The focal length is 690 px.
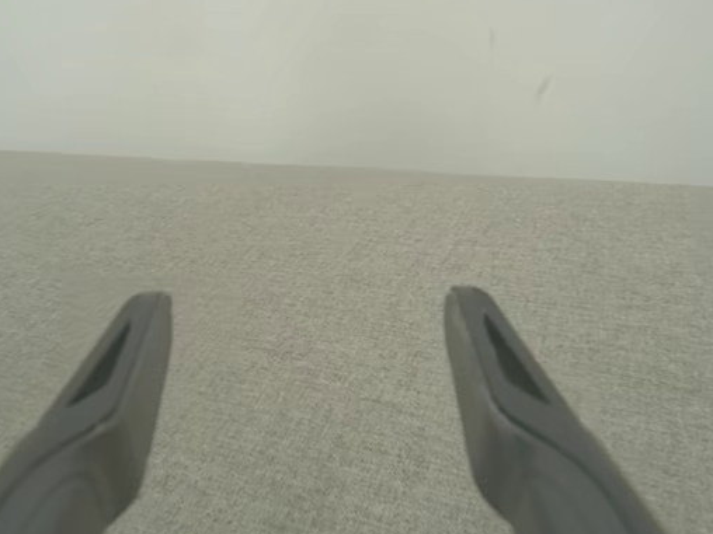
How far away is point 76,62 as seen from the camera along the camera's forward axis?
57.6cm

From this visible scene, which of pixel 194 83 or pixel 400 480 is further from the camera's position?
pixel 194 83

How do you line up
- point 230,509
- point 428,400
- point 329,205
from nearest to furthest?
1. point 230,509
2. point 428,400
3. point 329,205

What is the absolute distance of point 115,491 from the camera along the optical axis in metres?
0.085

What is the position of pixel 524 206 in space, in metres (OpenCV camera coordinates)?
(0.075, -0.027, 0.313)

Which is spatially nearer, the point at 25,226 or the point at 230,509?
the point at 230,509

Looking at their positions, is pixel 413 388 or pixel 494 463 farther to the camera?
pixel 413 388

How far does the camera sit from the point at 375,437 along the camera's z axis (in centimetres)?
18.9

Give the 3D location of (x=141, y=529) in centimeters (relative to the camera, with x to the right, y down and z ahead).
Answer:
(-5.4, 6.6, 16.9)

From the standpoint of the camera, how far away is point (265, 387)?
0.689 feet

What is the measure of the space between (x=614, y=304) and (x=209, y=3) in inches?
15.77

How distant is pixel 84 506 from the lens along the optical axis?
0.077 m

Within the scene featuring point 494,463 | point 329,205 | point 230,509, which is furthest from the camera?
point 329,205

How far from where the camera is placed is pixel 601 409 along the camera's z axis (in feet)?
0.625

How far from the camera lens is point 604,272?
0.252 metres

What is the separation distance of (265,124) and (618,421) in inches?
16.46

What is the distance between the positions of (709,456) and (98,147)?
0.561 metres

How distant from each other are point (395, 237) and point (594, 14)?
245 millimetres

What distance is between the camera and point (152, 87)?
0.565m

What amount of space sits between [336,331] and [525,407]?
14.9cm

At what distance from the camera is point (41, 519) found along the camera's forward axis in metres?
0.070

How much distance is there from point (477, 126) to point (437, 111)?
3.1cm

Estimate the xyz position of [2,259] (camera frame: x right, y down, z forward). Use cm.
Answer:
(-15.5, -0.3, 29.7)
